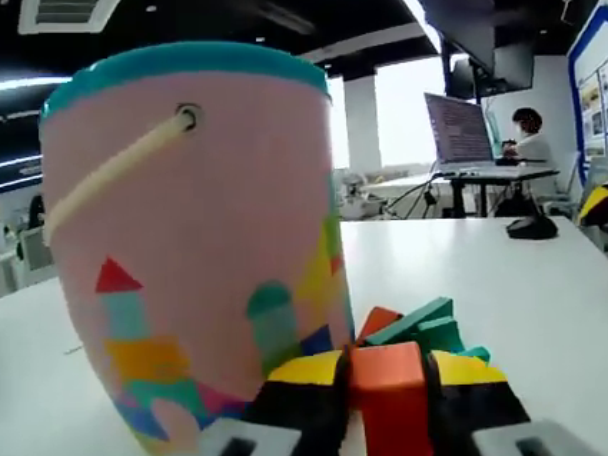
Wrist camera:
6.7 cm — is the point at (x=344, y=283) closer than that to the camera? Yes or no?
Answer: No
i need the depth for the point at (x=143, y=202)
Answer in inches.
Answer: Roughly 3.7 in
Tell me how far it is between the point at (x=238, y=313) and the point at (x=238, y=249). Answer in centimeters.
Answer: Roughly 2.5 cm
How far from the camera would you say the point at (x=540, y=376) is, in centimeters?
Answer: Roughly 13.8 cm
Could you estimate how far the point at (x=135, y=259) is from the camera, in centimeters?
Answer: Roughly 9.8 cm
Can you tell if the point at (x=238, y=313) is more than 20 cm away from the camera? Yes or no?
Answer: No
